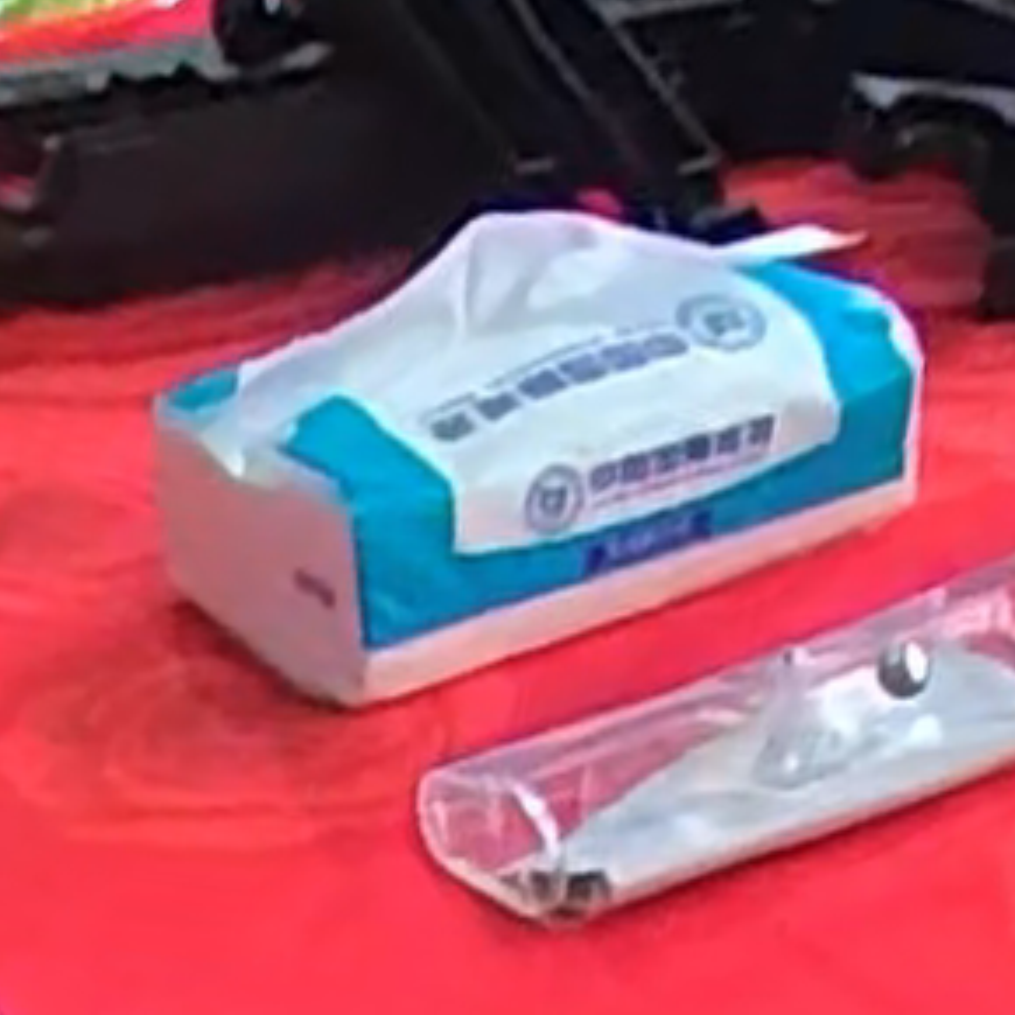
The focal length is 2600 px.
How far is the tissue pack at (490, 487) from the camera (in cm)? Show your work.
Edge pixels: (167, 566), (897, 301)
Physical size: about 17.8 cm
Size in pixels = sqrt((897 - 167)^2 + (566 - 301)^2) = 777 px
Distance from the camera = focal length * physical size / size in pixels = 2600 * 17.8 / 777 = 59.6 cm
